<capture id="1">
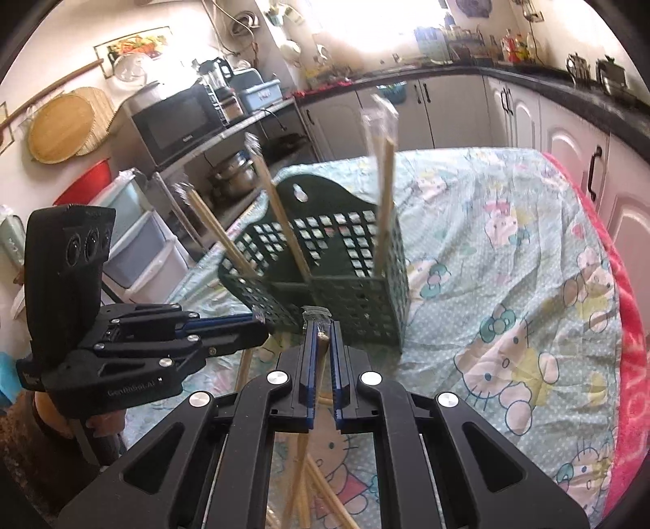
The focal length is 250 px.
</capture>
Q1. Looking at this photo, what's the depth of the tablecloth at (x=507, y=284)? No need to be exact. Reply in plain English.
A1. Around 22 cm.

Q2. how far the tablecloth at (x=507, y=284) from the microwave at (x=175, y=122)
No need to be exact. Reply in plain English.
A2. Estimated: 115 cm.

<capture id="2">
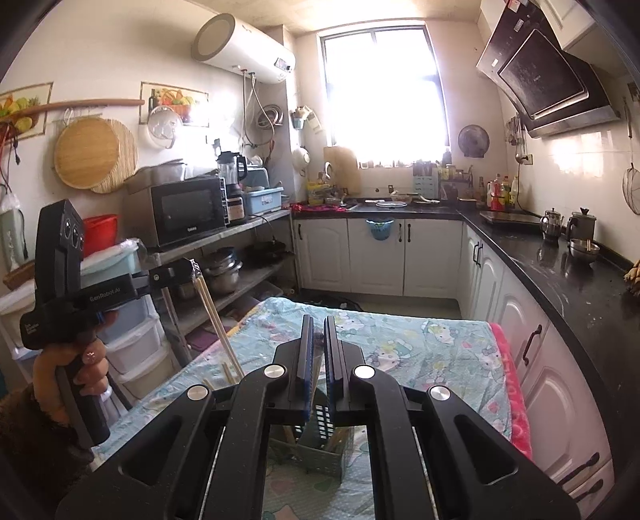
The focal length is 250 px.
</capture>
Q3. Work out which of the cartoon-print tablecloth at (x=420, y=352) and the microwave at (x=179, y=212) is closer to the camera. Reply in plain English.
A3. I'd say the cartoon-print tablecloth.

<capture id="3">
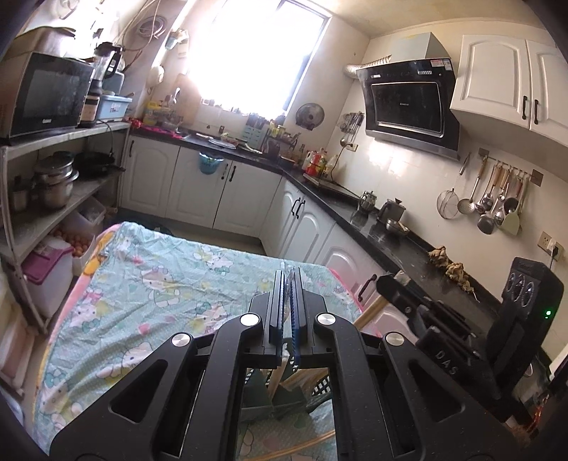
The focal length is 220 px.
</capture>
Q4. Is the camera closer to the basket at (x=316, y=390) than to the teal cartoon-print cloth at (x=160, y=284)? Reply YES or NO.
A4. YES

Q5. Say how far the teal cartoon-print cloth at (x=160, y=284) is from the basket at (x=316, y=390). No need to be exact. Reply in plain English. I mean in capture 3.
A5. They're about 39 cm apart.

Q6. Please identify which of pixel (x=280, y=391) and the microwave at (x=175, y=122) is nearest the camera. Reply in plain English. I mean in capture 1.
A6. pixel (x=280, y=391)

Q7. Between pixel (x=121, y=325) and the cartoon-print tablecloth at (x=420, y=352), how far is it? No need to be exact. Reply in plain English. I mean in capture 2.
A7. About 103 cm, straight-line.

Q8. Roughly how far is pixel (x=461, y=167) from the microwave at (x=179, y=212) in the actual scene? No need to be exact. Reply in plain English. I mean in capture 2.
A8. About 206 cm, straight-line.

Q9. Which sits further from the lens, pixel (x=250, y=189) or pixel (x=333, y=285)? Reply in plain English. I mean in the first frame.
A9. It would be pixel (x=250, y=189).

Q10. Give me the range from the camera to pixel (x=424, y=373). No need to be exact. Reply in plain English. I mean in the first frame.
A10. Looks like 20 cm.

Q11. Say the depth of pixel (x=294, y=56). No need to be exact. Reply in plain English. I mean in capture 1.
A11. About 147 cm from the camera.

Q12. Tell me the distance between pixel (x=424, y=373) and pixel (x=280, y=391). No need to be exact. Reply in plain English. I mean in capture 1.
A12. Roughly 18 cm in a straight line.

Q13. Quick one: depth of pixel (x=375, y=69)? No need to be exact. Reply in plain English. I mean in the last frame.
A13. That's 115 cm.

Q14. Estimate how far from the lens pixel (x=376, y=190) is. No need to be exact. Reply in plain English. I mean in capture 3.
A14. It's 152 cm away.

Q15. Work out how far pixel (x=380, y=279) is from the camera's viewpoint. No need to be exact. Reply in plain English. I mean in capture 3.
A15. I'd estimate 17 cm.

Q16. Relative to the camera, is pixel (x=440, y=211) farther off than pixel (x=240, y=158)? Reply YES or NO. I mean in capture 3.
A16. NO

